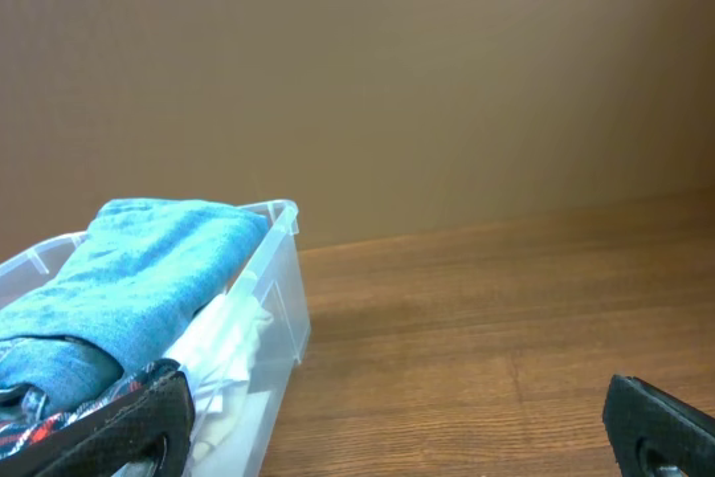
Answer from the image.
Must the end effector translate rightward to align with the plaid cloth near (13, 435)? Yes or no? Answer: no
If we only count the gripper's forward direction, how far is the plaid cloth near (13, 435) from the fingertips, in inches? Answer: around 3.2 inches
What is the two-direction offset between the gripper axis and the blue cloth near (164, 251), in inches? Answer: left: 8.2 inches, then down: 3.5 inches
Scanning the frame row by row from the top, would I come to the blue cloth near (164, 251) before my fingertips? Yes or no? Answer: yes
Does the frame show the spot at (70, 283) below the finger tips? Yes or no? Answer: no
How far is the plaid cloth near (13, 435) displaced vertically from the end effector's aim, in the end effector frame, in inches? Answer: down: 4.3 inches
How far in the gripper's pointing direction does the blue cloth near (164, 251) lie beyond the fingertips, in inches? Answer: around 9.8 inches
